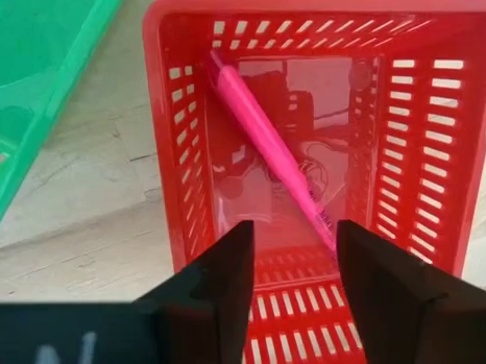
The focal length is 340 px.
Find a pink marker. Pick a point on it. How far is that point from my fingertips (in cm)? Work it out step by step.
Where the fingertips would meet: pixel (298, 238), depth ≈ 11.0 cm
Pink marker: pixel (265, 135), depth ≈ 14.5 cm
Ahead = object depth − fingertip depth = 14.5 − 11.0 = 3.5 cm
Right of the fingertips ≈ -1.1 cm
Down from the fingertips ≈ -3.8 cm
Total distance = √(ahead² + right² + down²) = √(3.5² + (-1.1)² + (-3.8)²) = 5.3 cm
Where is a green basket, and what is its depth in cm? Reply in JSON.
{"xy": [3, 103], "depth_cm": 13.7}
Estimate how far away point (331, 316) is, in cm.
17.5
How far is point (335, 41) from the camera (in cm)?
13.4
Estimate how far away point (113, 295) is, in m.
0.176
